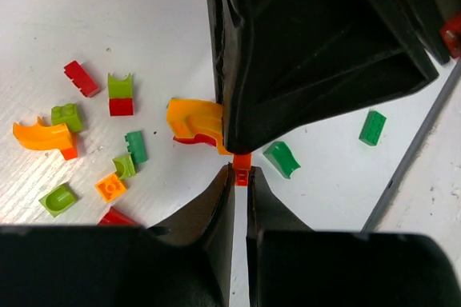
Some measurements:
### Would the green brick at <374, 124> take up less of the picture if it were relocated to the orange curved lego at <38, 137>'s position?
no

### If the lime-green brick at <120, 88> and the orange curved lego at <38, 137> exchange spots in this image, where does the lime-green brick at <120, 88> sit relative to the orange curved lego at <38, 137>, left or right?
left

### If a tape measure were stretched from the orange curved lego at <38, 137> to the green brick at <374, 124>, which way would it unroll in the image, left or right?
right

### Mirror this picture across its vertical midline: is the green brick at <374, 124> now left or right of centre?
left

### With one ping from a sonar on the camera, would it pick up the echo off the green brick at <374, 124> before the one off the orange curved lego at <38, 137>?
no

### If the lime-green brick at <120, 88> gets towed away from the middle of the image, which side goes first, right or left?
left

